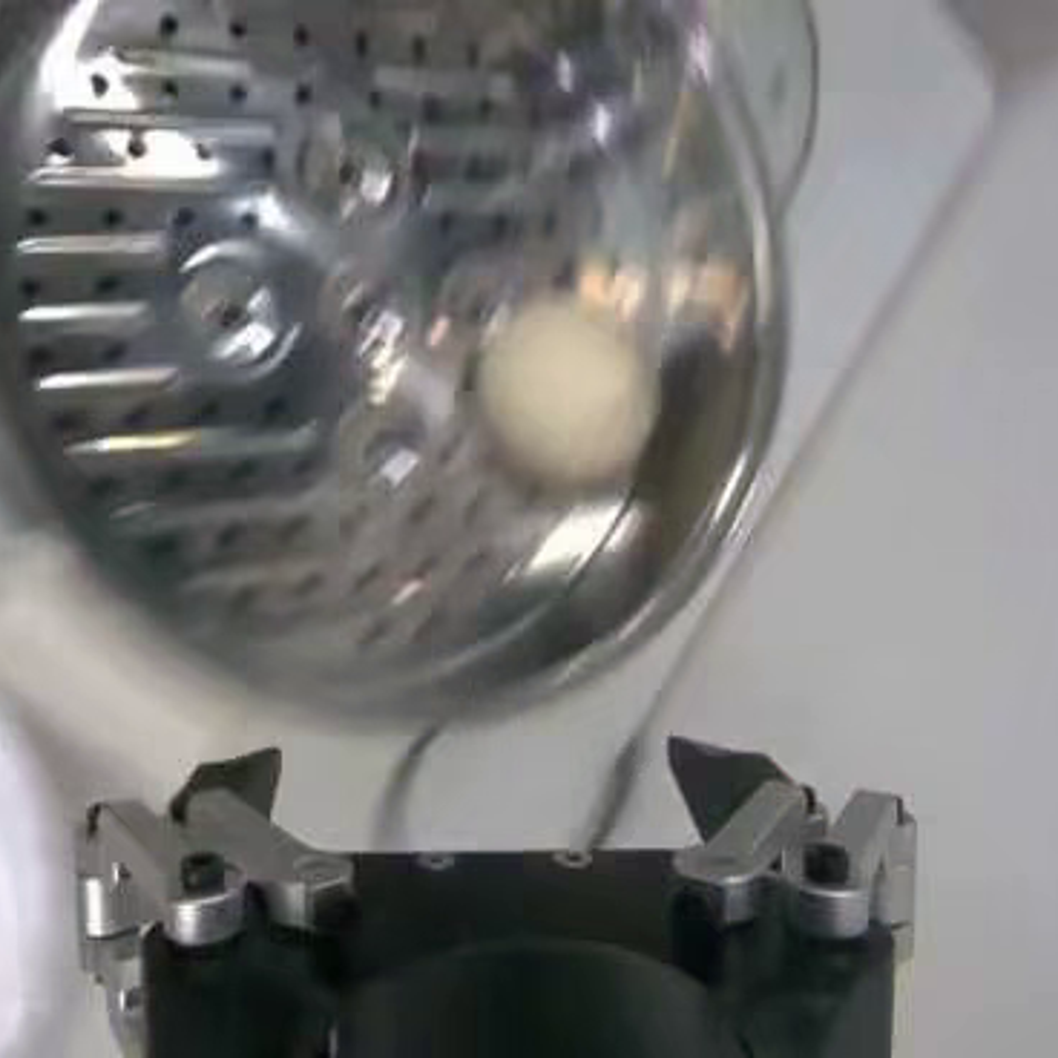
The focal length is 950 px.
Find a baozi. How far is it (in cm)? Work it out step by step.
Position in the image: (559, 383)
Edges: (517, 314), (619, 474)
Size in the image = √((619 - 517)² + (474 - 314)²) = 190 px
Actual size ≈ 7.3 cm
Depth = focal length · actual size / size in the image = 950 · 7.3 / 190 = 36.5 cm
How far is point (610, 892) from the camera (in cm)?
15.3
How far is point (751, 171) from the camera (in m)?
0.360
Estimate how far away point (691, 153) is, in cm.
38.0
